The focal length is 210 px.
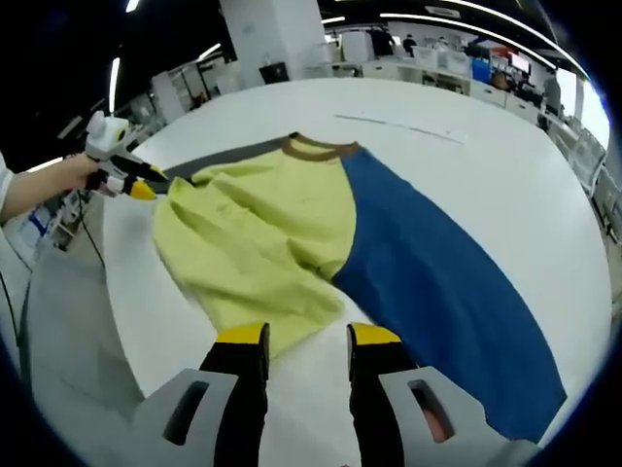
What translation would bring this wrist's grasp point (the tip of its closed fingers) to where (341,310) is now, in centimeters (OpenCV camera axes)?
(1.4, 0.3, 2.0)

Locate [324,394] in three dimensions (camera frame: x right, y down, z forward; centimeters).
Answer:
(1.1, 10.9, 10.8)

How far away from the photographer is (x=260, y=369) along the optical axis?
0.220 feet

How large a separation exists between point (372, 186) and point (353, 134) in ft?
0.54

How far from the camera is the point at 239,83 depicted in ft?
8.67

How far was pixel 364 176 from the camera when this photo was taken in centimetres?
23.9

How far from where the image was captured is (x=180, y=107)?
411.8cm

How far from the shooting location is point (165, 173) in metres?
0.42

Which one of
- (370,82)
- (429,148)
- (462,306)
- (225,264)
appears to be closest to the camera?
(462,306)

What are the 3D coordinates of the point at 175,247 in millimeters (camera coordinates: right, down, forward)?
(-151, 16, 201)

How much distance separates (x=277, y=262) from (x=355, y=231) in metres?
0.08

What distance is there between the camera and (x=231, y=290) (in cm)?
15.3

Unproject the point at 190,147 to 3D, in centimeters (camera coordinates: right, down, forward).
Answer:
(-35.1, -26.0, 51.0)

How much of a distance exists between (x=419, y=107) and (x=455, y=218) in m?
0.41

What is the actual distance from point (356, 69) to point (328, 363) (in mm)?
4020

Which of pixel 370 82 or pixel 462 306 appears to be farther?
pixel 370 82

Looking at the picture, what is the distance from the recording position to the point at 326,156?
28.2 cm

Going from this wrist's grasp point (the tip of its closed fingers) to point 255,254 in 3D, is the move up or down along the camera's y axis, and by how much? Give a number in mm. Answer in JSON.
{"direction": "up", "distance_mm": 38}

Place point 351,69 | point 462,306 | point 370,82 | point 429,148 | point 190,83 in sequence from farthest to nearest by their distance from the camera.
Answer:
point 190,83 > point 351,69 > point 370,82 > point 429,148 > point 462,306

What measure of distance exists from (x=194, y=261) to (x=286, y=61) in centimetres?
289.2

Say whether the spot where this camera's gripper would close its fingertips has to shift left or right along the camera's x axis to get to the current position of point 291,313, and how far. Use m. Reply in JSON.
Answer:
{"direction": "left", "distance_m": 0.024}

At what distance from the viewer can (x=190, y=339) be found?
0.15 m

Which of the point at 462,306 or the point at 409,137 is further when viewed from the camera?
the point at 409,137

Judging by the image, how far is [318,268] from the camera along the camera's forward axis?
0.550 ft

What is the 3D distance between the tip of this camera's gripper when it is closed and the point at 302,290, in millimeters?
28

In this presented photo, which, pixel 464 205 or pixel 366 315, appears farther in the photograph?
pixel 464 205

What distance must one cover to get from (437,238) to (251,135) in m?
0.43
